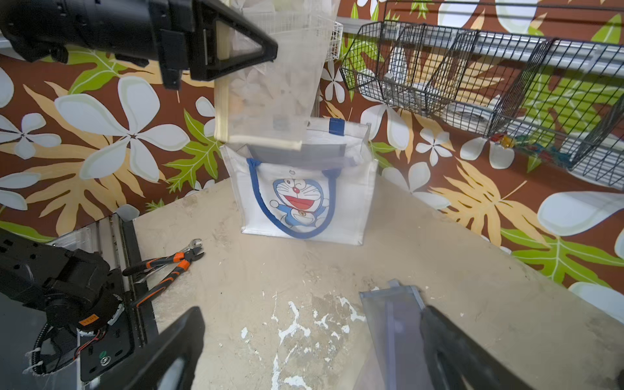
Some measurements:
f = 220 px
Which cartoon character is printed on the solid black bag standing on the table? The bag bearing the cartoon character is white rather than solid black, and the character is Doraemon.
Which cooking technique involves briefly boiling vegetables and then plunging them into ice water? Blanching.
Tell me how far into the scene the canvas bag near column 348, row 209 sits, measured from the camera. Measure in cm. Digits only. 49
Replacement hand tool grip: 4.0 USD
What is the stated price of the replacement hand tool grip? The stated price of the replacement hand tool grip is 4.0 USD.
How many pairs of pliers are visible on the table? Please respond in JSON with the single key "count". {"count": 1}
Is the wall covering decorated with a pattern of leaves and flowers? Yes, it is.
